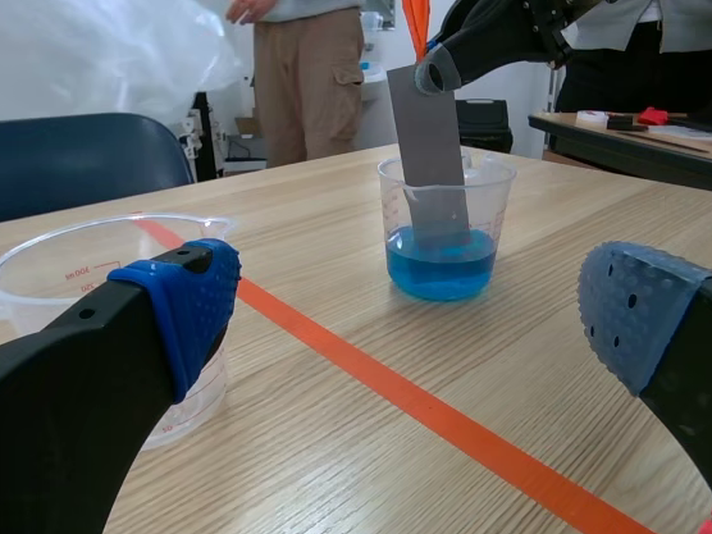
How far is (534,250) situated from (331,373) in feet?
0.81

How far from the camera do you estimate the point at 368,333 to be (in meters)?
0.32

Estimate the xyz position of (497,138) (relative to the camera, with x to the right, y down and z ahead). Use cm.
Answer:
(71.3, -64.6, 253.2)

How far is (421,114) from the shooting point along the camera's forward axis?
0.34 meters

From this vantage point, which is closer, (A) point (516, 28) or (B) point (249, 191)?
(A) point (516, 28)

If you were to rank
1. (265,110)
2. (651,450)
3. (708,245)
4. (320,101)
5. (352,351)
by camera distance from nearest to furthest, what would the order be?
(651,450), (352,351), (708,245), (320,101), (265,110)

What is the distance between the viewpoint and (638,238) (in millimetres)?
466

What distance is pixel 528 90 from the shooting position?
2.75 meters

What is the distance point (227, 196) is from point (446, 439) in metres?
0.44

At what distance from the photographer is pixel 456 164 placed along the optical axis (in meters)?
0.34

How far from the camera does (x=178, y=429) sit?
0.23 metres

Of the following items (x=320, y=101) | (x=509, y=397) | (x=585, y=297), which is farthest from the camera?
(x=320, y=101)

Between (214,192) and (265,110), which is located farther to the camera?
(265,110)

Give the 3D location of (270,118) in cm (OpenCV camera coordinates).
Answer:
(-28.7, -50.1, 170.3)

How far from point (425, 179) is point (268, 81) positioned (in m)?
1.42

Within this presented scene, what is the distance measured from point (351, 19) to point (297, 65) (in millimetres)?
209

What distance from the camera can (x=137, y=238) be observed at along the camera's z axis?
0.25 metres

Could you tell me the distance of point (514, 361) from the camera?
28.8 centimetres

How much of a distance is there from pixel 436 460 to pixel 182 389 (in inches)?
5.95

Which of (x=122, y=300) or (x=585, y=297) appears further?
(x=585, y=297)

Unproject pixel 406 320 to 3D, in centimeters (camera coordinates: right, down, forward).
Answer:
(3.3, 3.5, 33.2)

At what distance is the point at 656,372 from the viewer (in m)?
0.09
